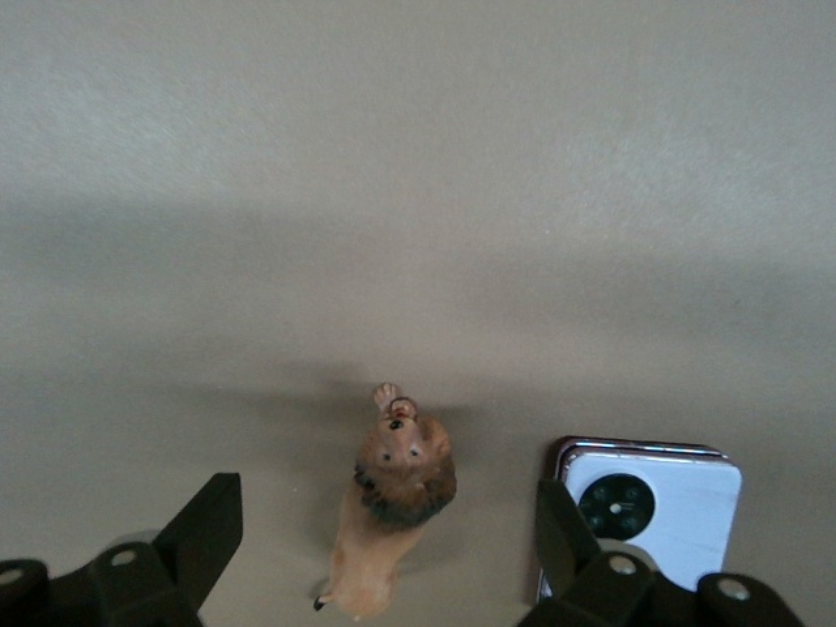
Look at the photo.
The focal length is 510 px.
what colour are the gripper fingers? they're black.
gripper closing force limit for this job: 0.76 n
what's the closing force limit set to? 0.76 n
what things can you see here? a lion figurine, a phone and two gripper fingers.
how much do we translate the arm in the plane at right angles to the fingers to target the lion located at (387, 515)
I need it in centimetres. For a straight-on approach to the lion located at (387, 515), shift the end effector 0.1 centimeters left and 0.1 centimeters down.
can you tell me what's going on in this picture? a toy lion sits on a plain greyish-beige surface between two dark gripper fingers, with a phone lying partly behind the right one.
